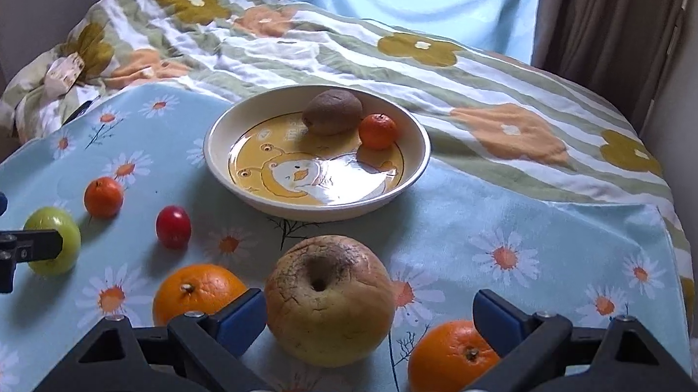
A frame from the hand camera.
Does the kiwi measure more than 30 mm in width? yes
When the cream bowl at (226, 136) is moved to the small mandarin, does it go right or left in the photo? right
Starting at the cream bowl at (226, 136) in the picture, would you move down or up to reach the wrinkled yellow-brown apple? down
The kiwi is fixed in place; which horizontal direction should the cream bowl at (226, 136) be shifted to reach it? right
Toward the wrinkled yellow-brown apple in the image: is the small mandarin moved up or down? down
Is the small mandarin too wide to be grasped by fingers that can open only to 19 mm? yes
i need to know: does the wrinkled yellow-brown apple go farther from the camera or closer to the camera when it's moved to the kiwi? farther
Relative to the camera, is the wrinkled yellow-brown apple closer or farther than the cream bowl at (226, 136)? closer
